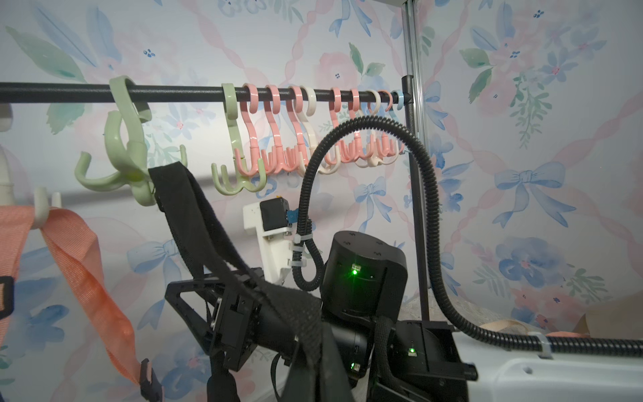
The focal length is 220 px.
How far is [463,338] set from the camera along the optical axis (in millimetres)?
198

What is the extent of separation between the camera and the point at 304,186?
0.722 feet

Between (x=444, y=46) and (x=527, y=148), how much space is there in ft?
1.239

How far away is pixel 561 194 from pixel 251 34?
0.829m

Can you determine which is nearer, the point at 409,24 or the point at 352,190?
the point at 352,190

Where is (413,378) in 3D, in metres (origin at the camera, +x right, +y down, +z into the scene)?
(0.075, 0.126, 0.175)

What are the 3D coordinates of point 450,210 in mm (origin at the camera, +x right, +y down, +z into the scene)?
(469, 19, 785)

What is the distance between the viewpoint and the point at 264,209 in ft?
0.768

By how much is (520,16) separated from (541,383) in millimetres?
751

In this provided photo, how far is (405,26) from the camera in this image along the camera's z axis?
765 millimetres

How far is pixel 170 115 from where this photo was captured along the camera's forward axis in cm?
44.3

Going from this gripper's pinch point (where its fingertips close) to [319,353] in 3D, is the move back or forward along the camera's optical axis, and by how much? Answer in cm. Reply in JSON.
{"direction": "back", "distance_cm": 2.1}

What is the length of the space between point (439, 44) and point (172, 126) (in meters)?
0.795

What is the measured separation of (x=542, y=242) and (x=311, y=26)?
821 mm

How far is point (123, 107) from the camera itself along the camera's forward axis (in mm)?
216

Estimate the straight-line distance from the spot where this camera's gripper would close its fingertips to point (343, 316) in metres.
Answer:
0.103

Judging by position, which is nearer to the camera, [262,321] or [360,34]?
[262,321]

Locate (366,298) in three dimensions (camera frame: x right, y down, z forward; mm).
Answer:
(40, 71, 181)

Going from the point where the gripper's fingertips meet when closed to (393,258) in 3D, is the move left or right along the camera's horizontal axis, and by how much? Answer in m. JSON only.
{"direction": "right", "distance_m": 0.061}

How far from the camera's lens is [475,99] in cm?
66.1

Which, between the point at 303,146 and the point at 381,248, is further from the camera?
the point at 303,146

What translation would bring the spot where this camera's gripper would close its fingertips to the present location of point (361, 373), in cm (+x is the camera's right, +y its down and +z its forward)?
(3.8, 8.4, 9.6)

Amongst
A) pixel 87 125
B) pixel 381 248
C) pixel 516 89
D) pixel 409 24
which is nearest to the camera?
pixel 381 248

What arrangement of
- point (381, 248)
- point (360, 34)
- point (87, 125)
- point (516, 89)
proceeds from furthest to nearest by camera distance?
point (360, 34) → point (516, 89) → point (87, 125) → point (381, 248)

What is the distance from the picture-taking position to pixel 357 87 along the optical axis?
0.687 meters

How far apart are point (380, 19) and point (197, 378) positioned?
1.038 metres

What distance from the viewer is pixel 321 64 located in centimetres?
62.2
